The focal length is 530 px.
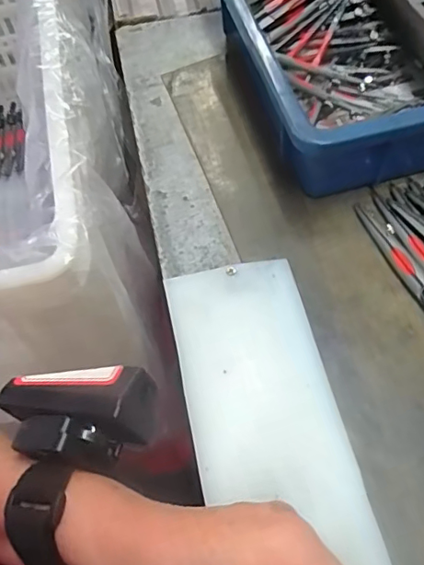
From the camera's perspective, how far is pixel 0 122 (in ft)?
2.323

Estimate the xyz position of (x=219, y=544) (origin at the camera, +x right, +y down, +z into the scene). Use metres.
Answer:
(0.003, 0.097, 0.191)

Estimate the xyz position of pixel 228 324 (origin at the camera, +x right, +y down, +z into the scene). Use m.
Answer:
(0.012, 0.030, 0.369)

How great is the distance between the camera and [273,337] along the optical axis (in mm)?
362

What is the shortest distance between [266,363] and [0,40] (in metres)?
0.547

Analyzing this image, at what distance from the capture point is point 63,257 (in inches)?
11.68

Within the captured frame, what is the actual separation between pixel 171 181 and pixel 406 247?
19.8 cm

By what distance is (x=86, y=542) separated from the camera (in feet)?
0.661

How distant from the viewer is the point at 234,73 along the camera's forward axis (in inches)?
21.04

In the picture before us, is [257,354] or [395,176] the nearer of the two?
[257,354]

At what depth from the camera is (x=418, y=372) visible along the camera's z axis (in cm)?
35.3

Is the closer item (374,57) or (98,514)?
(98,514)

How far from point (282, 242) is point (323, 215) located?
0.043m

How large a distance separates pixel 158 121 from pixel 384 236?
233 millimetres

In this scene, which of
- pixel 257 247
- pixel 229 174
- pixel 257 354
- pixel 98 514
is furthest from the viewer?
pixel 229 174

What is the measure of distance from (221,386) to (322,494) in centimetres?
9.1

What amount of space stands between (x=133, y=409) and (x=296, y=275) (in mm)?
200

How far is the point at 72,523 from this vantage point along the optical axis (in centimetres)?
20.8

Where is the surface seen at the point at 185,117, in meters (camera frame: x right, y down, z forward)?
(-0.024, -0.151, 0.499)

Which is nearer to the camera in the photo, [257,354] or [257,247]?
[257,354]

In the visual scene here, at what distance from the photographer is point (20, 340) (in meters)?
0.332

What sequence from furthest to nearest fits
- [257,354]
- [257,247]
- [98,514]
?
[257,247] > [257,354] > [98,514]

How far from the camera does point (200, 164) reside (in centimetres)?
46.6
